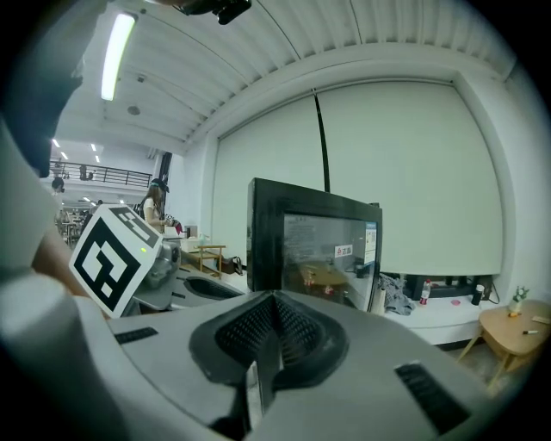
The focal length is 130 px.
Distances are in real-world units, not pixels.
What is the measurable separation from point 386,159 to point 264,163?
1206 millimetres

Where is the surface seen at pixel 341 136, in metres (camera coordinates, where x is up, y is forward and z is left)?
(0.805, 0.998, -0.612)

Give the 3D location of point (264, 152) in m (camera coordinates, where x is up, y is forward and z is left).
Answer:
(0.841, 1.418, 0.123)

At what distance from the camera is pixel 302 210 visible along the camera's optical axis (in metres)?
0.127

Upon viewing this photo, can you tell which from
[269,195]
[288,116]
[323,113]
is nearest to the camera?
[269,195]

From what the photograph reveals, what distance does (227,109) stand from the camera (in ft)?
4.699

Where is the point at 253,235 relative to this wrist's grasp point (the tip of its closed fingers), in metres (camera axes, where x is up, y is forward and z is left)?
(0.042, 0.007, 0.012)

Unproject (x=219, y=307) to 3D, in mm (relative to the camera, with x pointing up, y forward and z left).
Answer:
(-57, 75, 38)

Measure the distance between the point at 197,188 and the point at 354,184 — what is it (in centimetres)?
212.5

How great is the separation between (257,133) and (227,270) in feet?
6.082

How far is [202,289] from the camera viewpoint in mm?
149

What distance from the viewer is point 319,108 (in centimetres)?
107.5

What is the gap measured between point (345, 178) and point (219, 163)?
183.0cm

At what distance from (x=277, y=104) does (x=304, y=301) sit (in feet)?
6.411

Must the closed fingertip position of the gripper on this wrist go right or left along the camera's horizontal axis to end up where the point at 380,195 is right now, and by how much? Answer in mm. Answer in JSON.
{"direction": "right", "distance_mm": 835}

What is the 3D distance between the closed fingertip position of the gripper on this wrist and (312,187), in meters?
1.166

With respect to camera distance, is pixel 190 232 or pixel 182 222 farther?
pixel 182 222

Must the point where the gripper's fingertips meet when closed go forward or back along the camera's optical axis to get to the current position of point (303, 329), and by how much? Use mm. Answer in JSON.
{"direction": "back", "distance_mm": 38}

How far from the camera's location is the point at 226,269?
5.380ft

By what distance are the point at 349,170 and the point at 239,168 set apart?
51.66 inches

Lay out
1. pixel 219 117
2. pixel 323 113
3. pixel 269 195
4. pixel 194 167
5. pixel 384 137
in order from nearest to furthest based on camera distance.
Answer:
pixel 269 195, pixel 384 137, pixel 323 113, pixel 219 117, pixel 194 167

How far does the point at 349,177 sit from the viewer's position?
0.984 m

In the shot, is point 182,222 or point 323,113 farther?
point 182,222

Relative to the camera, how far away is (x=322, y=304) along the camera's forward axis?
0.082 m

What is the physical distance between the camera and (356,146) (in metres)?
0.932

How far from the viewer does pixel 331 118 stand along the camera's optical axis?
1.031 metres

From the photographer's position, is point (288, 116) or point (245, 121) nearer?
point (288, 116)
